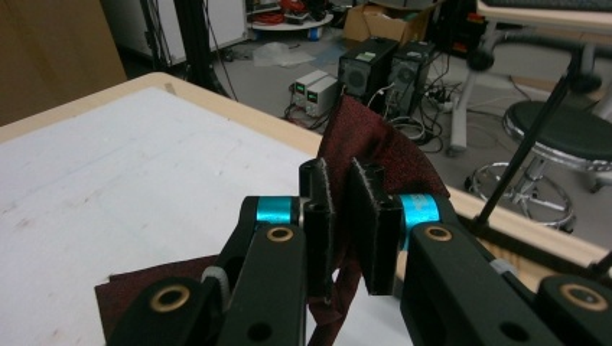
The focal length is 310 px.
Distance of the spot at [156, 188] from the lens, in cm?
about 35.7cm
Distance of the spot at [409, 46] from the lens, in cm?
about 164.3cm
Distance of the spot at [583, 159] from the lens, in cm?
about 79.9cm
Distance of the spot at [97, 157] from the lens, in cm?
about 39.8cm
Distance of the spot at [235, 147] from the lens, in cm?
about 42.0cm
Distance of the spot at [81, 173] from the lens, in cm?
about 37.4cm
